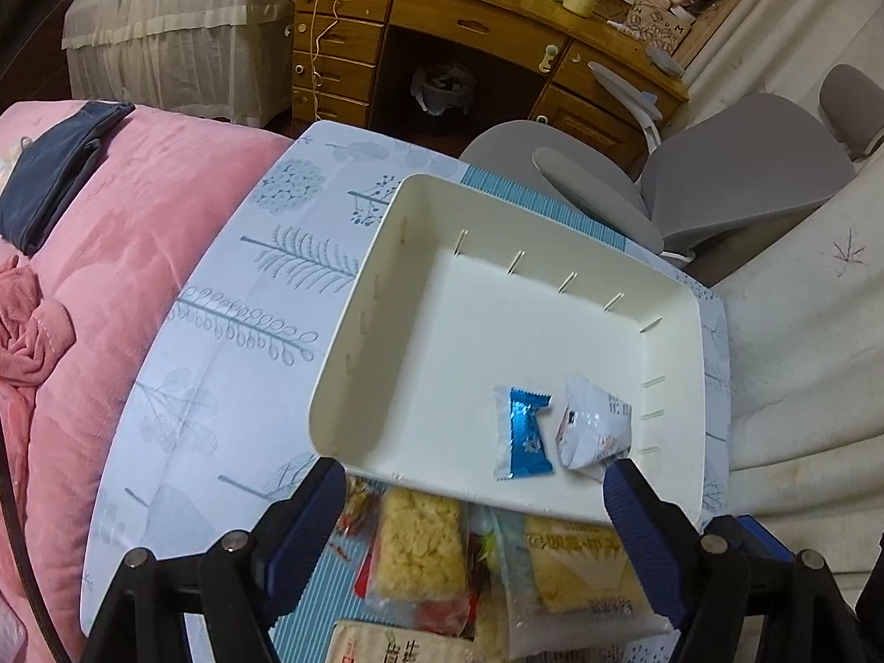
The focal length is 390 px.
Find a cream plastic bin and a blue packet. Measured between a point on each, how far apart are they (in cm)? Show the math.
Cream plastic bin: pixel (457, 307), depth ≈ 36.7 cm
Blue packet: pixel (519, 440), depth ≈ 32.4 cm
Gap in the image plane ≈ 13.1 cm
Depth gap = 36.7 - 32.4 = 4.3 cm
Distance = √(gap in the image plane² + depth gap²) = √(13.1² + 4.3²) = 13.8 cm
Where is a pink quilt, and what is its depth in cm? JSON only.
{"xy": [173, 178], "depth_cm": 44.9}
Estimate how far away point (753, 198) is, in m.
0.441
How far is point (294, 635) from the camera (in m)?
0.229
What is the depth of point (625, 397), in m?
0.390
